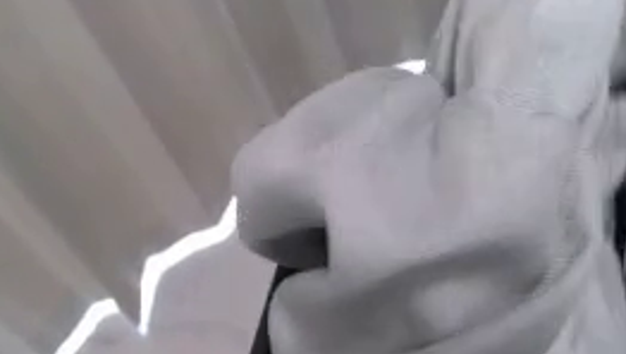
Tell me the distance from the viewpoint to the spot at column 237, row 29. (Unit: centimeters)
134.0 centimeters
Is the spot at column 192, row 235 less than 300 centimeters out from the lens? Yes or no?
Yes
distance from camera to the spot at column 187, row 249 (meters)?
1.521 meters
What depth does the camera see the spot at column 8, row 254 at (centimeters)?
130.2 centimeters
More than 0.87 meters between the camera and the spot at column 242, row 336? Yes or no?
Yes
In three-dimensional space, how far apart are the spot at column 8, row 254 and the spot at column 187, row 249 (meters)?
0.351 meters
